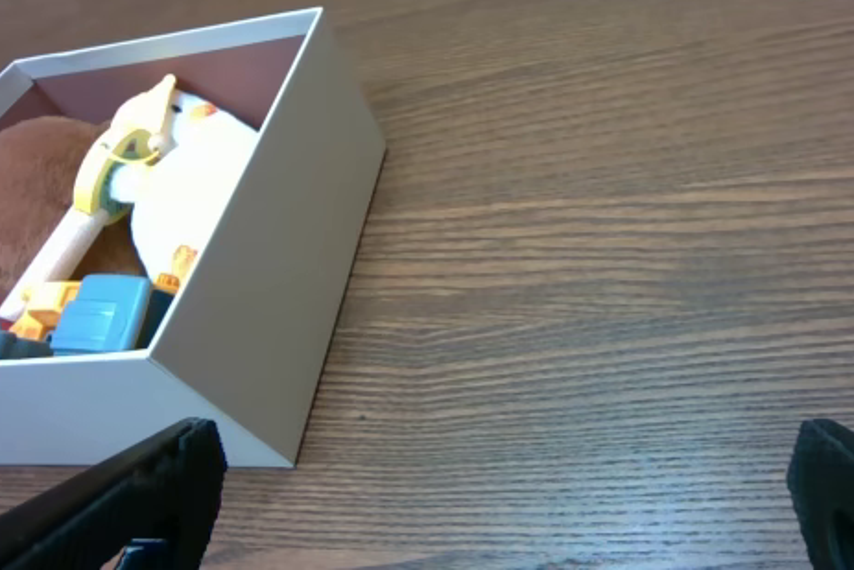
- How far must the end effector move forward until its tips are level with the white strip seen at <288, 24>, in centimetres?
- 24.6 centimetres
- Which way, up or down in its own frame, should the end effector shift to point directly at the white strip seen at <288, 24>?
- Up
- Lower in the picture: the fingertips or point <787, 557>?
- Point <787, 557>
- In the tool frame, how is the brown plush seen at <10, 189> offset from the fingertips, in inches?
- Left: 8.8 inches, down: 0.8 inches, forward: 7.1 inches
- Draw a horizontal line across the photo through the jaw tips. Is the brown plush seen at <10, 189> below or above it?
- Above
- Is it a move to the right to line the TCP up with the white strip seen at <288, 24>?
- No
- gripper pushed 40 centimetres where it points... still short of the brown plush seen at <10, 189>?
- No
